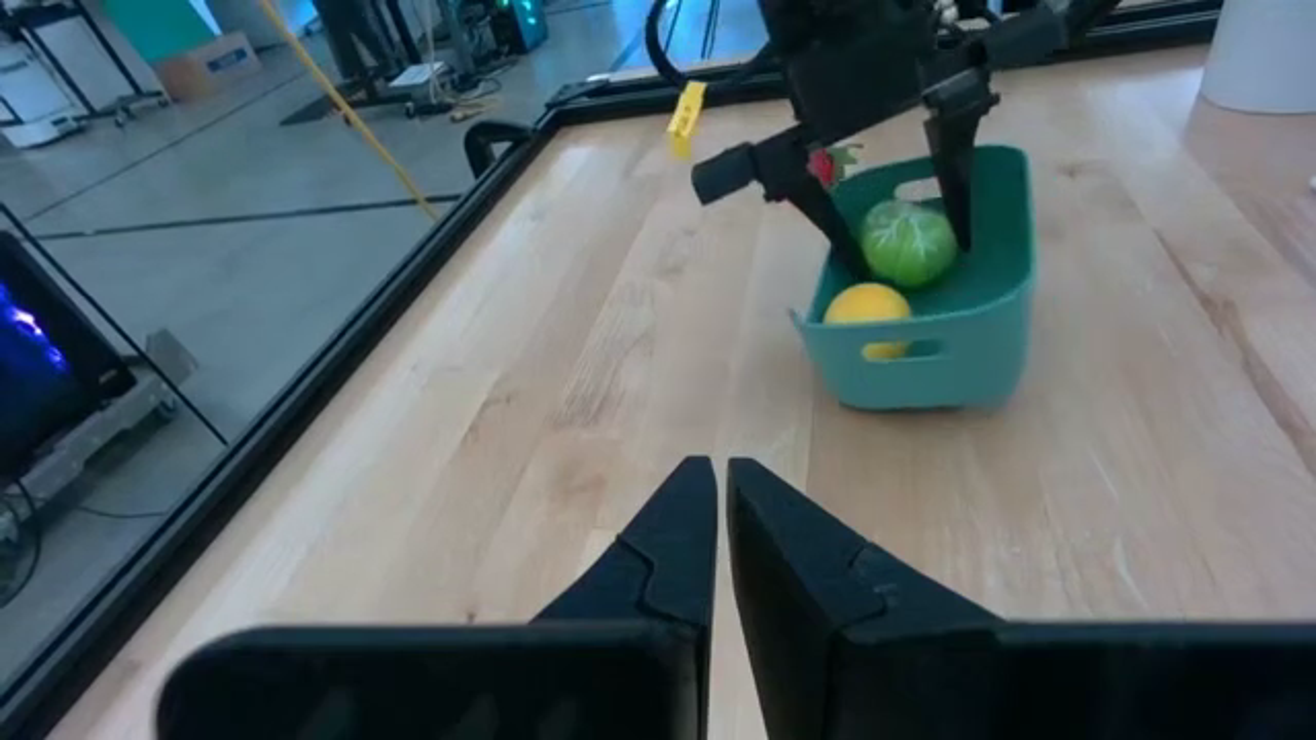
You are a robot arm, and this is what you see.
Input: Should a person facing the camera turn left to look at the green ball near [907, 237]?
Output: Yes.
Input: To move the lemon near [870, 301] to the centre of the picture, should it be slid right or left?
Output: Left.
